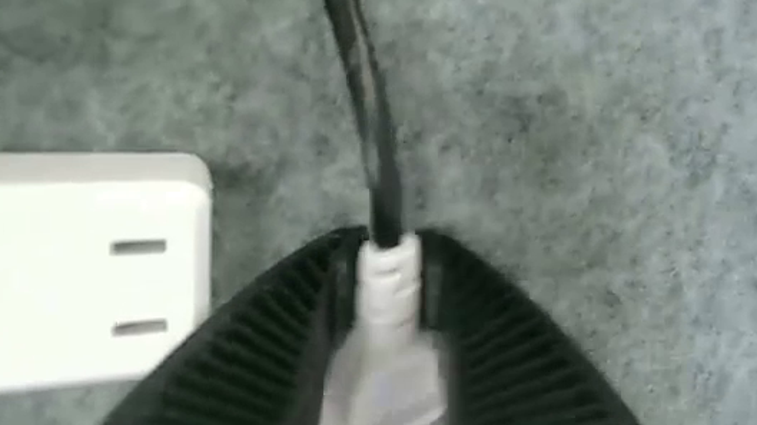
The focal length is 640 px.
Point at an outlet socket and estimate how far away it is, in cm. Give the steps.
Location: (79, 274)
Edges: (84, 153), (84, 382)
Size in pixels = 382 - 153 = 229 px
Physical size ≈ 3.2 cm
Depth = focal length × physical size / size in pixels = 640 × 3.2 / 229 = 8.9 cm
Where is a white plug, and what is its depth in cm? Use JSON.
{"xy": [384, 349], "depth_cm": 11.7}
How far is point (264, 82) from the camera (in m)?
0.107
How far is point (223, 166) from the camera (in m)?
0.108
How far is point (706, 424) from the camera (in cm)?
16.0
